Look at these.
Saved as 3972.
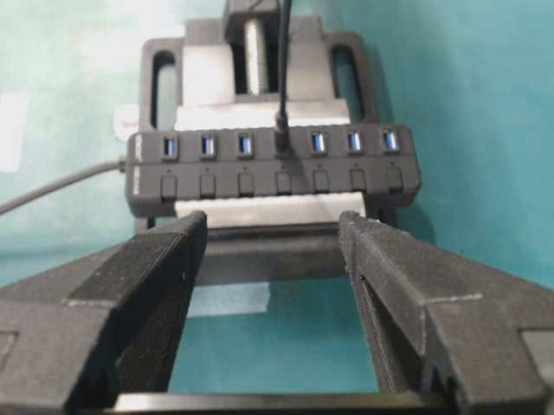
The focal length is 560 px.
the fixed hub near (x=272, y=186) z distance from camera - 0.306 m
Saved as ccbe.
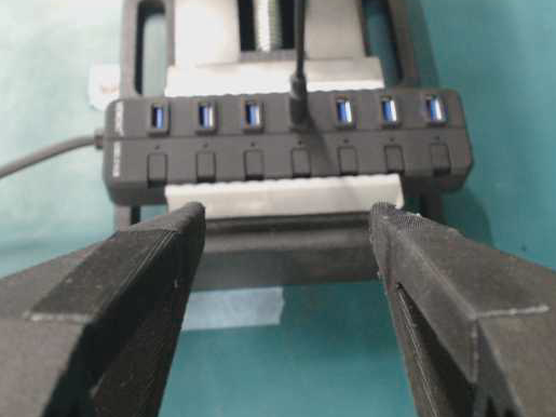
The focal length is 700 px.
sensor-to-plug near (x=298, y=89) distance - 0.293 m
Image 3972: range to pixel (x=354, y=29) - 0.432 m
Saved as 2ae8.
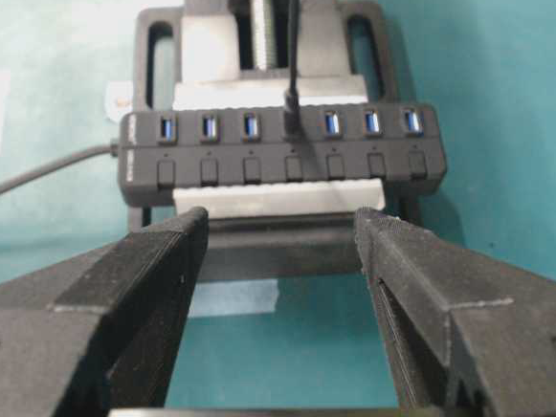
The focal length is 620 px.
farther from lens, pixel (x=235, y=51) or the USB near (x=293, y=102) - pixel (x=235, y=51)
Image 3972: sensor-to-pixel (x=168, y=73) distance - 0.408 m
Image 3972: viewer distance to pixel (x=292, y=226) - 0.298 m
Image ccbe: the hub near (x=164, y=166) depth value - 0.302 m
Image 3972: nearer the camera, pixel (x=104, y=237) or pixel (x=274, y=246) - pixel (x=274, y=246)
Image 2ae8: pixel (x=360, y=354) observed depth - 0.320 m
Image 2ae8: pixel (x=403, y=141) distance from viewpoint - 0.315 m
